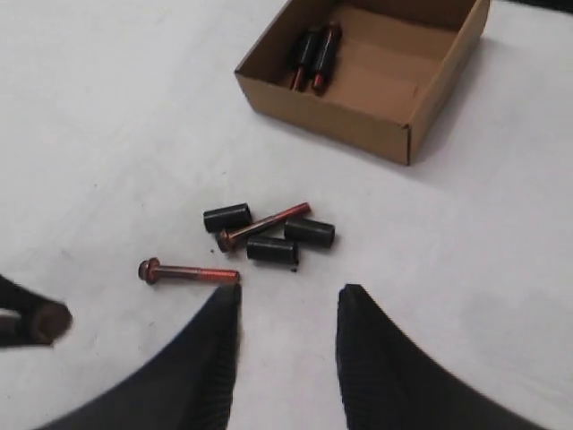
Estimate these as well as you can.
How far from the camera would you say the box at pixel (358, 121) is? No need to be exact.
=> 0.31 m.
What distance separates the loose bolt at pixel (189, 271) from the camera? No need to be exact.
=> 0.32 m.
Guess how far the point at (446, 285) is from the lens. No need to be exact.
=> 0.28 m.
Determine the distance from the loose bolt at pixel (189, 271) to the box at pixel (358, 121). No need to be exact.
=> 0.16 m.
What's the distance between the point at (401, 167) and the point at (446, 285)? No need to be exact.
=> 0.09 m.
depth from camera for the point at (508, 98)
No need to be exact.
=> 0.34 m.
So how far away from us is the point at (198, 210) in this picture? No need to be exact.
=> 0.35 m.
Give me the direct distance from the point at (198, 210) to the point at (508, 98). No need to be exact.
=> 0.26 m.
